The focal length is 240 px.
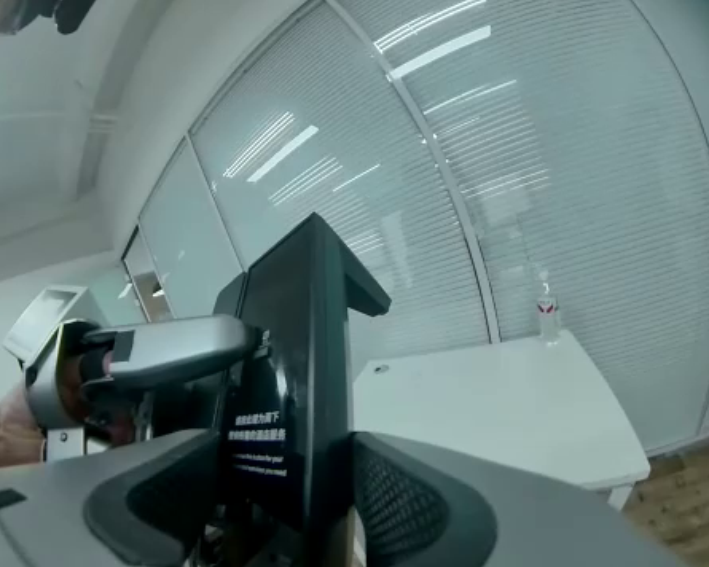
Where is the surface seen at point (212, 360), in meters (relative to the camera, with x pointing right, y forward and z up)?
(-0.068, 0.098, -0.037)

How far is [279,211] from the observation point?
1109 mm

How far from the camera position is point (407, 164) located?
87.9cm

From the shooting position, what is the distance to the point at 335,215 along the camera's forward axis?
1.02 metres

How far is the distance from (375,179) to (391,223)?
181mm

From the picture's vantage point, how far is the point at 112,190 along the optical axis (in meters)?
1.74

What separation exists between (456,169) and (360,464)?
3.096 ft

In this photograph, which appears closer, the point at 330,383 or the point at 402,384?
the point at 330,383

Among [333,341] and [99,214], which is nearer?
[333,341]

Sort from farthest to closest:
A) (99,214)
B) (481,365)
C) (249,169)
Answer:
(99,214) > (249,169) > (481,365)

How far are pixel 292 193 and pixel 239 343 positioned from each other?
1.08 metres

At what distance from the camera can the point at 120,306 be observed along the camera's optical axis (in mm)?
1905

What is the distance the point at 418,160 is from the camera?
86.1 cm

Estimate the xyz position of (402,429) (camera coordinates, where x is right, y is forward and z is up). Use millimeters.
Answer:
(150, 609, -397)

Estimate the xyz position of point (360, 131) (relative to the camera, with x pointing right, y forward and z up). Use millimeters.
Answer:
(46, 903, 595)

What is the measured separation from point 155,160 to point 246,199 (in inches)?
41.97

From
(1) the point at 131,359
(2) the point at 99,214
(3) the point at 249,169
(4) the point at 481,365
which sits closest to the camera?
(1) the point at 131,359

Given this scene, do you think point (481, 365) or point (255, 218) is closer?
point (481, 365)

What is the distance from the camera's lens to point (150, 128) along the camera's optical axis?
4.326ft

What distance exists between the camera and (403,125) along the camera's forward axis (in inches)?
33.29

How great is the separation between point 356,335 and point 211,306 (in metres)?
1.07

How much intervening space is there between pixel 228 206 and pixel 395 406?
4.197ft

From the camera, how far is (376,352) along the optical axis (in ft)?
3.54
